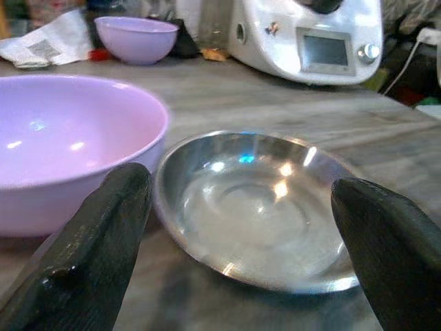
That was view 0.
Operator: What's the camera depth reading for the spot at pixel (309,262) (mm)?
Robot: 171
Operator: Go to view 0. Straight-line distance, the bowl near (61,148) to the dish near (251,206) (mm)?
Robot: 148
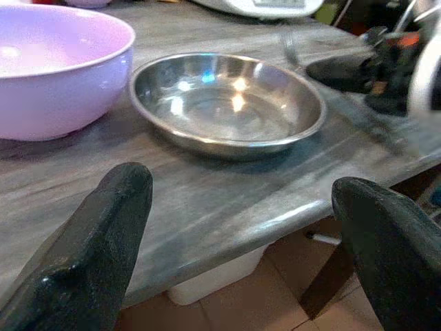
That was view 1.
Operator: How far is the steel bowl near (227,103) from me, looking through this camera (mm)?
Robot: 256
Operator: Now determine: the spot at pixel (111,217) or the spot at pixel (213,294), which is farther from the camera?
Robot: spot at pixel (213,294)
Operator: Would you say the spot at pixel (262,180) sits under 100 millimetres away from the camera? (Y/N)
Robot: N
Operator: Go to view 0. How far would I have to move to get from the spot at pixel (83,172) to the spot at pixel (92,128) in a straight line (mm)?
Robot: 106
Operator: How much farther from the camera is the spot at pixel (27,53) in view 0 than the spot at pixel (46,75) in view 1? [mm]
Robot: 284
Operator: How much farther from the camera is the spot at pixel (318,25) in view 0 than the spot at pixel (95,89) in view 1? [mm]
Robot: 335
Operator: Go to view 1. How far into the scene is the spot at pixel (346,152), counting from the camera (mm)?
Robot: 227
